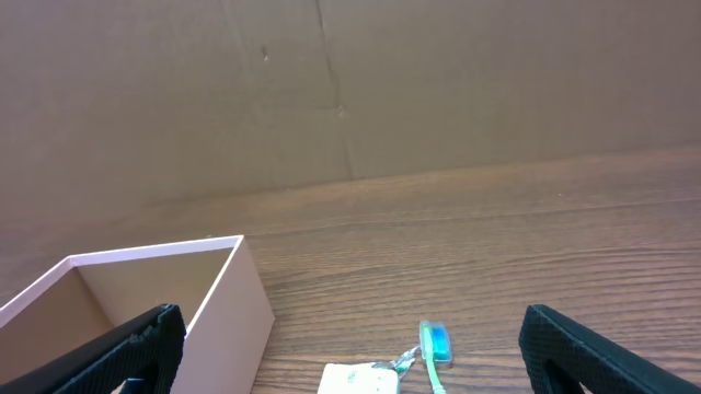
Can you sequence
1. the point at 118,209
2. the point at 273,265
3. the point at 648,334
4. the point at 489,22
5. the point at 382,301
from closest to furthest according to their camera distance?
the point at 648,334
the point at 382,301
the point at 273,265
the point at 489,22
the point at 118,209

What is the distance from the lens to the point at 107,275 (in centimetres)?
35.1

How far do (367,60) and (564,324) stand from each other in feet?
1.729

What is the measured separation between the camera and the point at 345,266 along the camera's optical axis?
0.422 meters

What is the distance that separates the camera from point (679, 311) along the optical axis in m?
0.286

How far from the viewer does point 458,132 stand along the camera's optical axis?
0.582 meters

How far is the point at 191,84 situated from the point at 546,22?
1.826 ft

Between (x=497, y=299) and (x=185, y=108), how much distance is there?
1.870ft

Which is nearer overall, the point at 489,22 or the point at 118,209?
the point at 489,22

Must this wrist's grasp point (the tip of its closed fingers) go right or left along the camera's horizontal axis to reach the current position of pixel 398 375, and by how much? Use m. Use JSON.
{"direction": "right", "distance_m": 0.040}

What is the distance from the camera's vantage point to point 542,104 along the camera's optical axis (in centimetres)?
54.6

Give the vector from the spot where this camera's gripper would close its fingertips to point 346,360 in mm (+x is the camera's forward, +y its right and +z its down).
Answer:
(208, 0, 106)

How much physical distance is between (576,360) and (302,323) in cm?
30.9

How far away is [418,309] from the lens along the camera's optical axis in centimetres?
34.0

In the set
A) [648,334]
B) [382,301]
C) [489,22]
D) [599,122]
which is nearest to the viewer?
[648,334]

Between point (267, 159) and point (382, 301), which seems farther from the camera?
point (267, 159)

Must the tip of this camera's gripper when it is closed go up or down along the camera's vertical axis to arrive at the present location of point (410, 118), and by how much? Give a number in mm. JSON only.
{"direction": "up", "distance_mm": 161}

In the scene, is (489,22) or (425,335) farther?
(489,22)

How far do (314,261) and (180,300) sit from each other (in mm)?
156

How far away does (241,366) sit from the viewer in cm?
27.9

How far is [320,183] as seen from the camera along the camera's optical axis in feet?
2.153

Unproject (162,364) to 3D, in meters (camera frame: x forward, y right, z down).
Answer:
(0.086, -0.045, 0.042)

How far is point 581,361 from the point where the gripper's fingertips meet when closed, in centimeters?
5.3

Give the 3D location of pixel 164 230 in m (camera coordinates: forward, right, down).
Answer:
(0.600, -0.310, 0.059)

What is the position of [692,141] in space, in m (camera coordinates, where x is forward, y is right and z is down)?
(0.542, 0.531, -0.083)

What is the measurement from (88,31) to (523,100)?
708mm

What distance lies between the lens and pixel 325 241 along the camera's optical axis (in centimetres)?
48.0
